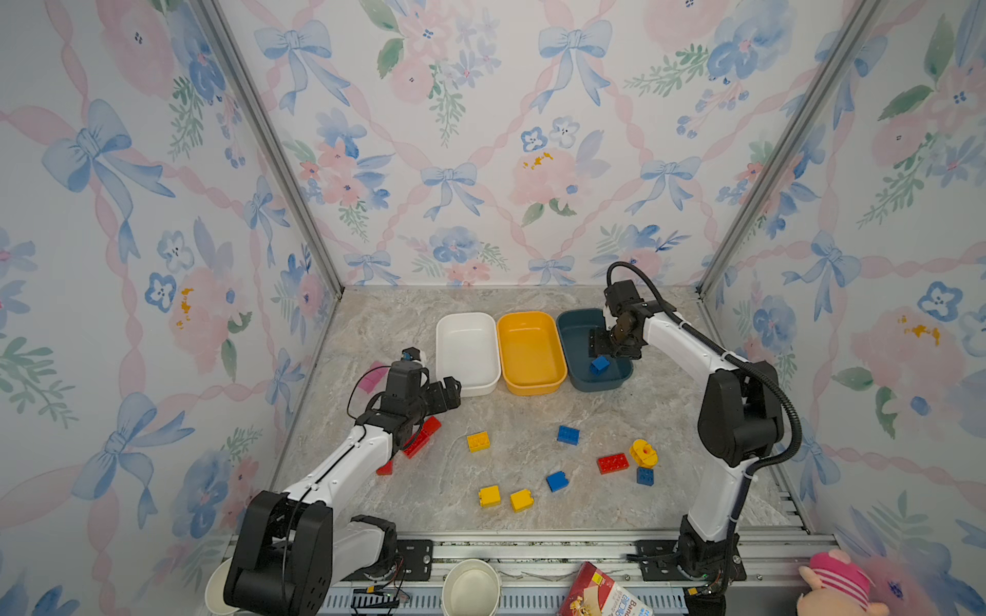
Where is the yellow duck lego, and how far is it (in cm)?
(641, 451), 87.2 cm
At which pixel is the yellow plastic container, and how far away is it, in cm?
(531, 348), 107.0 cm
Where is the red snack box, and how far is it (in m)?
(593, 592), 0.691 m
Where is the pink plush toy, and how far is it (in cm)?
(833, 583), 67.9 cm
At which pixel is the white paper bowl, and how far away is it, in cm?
(471, 586), 72.7 cm
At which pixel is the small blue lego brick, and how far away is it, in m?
(645, 476), 0.846 m
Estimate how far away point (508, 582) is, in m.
0.741
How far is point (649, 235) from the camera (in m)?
1.117
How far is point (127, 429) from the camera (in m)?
0.547
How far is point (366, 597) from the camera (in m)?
0.741
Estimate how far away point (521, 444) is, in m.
0.909
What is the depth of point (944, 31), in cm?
59.7
